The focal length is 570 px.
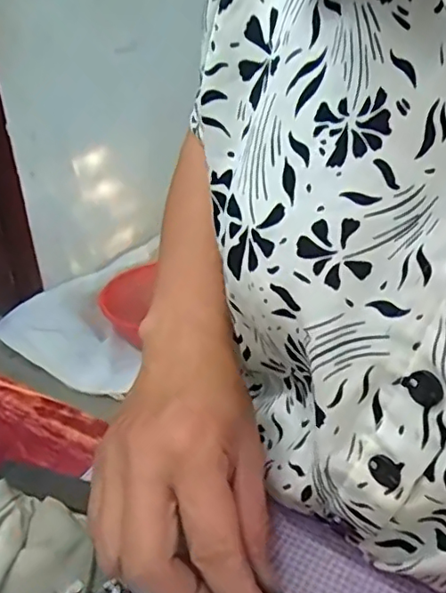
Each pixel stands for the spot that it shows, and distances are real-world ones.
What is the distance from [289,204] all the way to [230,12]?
3.98 inches

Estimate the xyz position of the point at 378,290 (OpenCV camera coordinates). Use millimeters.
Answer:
(56, -2, 206)

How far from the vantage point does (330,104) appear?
8.53 inches

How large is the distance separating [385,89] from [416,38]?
0.02 meters

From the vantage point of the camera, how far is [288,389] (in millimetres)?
310

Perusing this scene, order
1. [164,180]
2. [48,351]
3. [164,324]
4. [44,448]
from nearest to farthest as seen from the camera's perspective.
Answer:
[164,324]
[44,448]
[48,351]
[164,180]

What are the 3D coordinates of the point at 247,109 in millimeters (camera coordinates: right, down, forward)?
(12, -90, 268)

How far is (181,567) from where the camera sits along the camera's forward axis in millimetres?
228

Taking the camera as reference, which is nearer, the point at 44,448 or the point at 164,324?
the point at 164,324

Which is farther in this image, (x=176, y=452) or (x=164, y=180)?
(x=164, y=180)

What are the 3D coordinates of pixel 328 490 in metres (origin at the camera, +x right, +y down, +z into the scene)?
(0.044, 0.080, 0.245)

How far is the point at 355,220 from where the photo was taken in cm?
20.9

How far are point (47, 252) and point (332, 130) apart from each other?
1.63 m

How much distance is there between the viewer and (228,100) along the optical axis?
0.890ft

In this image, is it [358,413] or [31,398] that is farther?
[31,398]

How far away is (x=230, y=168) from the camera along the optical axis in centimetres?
28.5

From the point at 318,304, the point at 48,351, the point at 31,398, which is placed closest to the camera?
the point at 318,304

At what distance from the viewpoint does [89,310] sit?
165.8 cm

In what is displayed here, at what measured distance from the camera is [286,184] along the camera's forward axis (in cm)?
23.3

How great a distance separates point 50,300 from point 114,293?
8.83 inches

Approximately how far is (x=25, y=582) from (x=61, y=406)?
13.5 cm

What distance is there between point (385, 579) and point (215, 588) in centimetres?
9.0

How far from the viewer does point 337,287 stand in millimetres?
213
